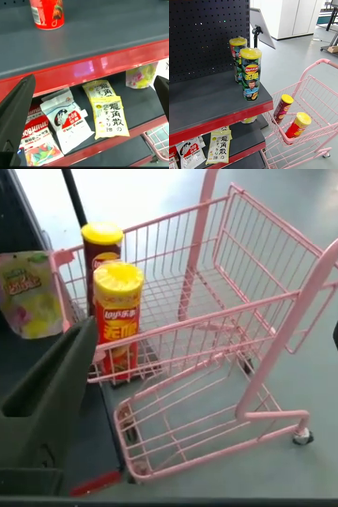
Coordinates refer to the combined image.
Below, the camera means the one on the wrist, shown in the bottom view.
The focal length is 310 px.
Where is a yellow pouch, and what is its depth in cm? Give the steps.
Position in the image: (23, 291)
Endpoints: (10, 253), (28, 339)
Span in the image = √((28 − 10)² + (339 − 253)²) = 88 px
Real span ≈ 20.1 cm
Distance from the camera = focal length × real span ÷ span in the image = 310 × 20.1 ÷ 88 = 70.8 cm
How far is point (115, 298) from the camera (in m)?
0.423
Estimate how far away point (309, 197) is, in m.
2.404
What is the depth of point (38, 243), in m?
0.719
